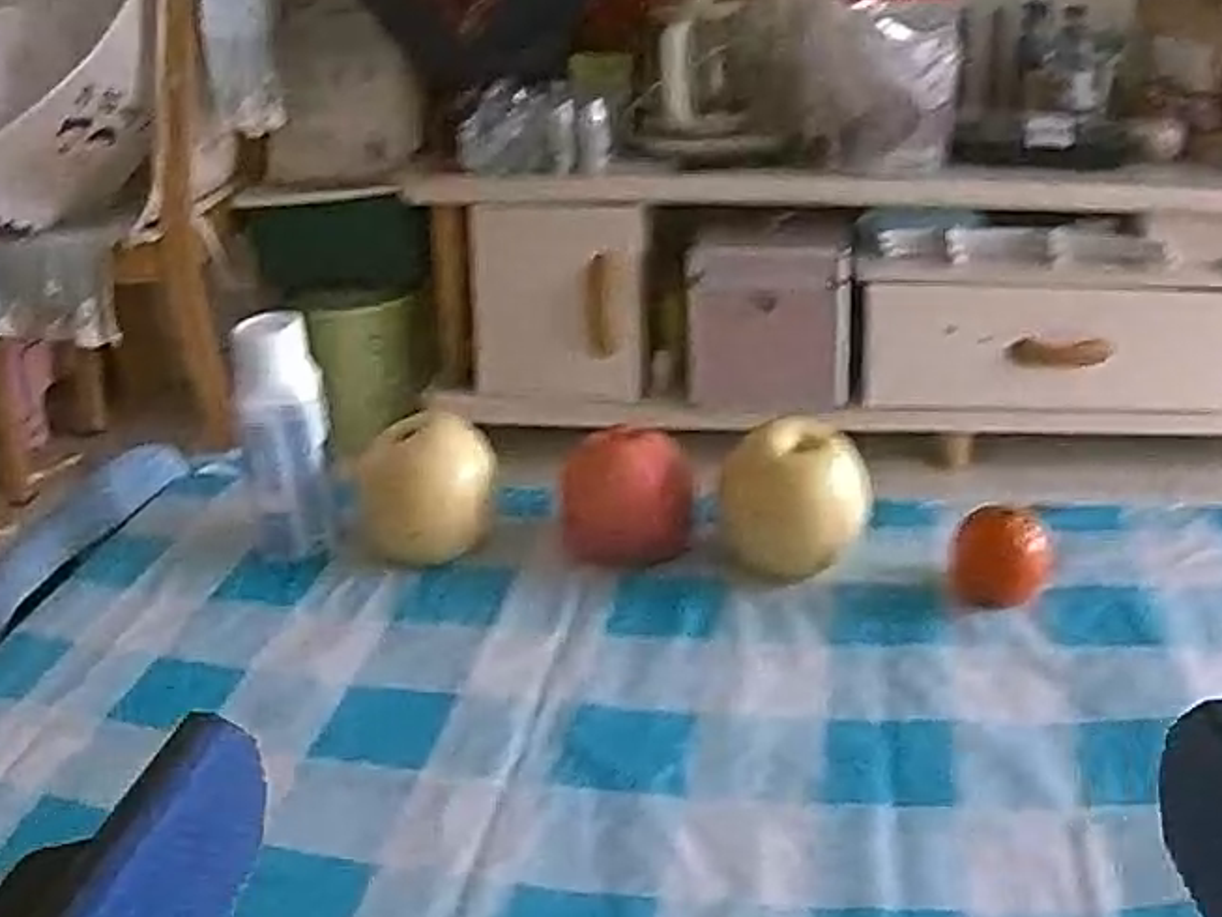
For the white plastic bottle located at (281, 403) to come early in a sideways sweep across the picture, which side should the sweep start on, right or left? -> Left.
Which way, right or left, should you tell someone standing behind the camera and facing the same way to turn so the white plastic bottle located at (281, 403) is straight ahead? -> Left.
